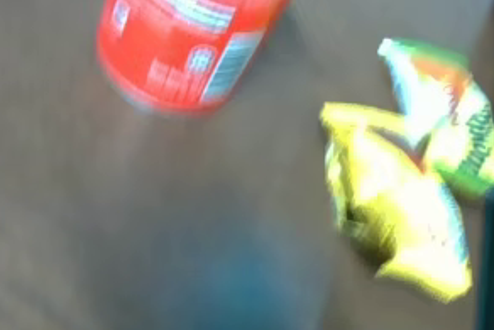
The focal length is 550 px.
Operator: If you index the photo as a matrix with rows counted from the top, does the packet at pixel 452,126 sit in a later row than the yellow snack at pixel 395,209?
Robot: no
Operator: If objects were handed over in order from the top of the image to the bottom, which of the packet at pixel 452,126 or the yellow snack would be handed over first?
Robot: the packet
Operator: If you guide a person sharing the camera's view toward the yellow snack by clock directions, with 12 straight ahead, is it closer to 9 o'clock or 3 o'clock?
Robot: 3 o'clock
